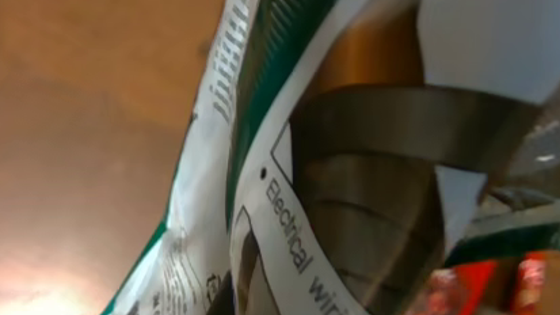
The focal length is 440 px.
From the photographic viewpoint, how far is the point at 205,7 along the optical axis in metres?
0.435

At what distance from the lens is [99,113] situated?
41.1 cm

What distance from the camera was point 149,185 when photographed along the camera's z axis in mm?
417

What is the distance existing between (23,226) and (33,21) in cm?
19.2

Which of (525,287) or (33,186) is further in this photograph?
(525,287)

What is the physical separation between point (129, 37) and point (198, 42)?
0.219 feet

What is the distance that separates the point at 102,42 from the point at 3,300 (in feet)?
0.825

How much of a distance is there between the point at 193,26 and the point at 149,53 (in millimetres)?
51

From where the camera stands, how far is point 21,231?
0.392 m

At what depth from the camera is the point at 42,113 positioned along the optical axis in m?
0.401

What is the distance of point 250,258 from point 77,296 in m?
0.389

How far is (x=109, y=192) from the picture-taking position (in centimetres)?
40.9

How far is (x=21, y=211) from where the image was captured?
1.290 ft

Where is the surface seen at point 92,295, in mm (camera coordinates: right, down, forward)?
(-172, 126, 402)

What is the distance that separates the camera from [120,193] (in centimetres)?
41.1

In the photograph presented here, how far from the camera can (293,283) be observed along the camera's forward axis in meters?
0.064

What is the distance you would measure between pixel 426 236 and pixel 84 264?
1.342 ft

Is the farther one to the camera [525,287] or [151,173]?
[525,287]

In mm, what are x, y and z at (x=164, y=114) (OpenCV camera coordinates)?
(-112, -42, 423)

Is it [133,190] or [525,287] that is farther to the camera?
[525,287]

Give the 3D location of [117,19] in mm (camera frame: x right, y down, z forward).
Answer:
(-158, -134, 418)
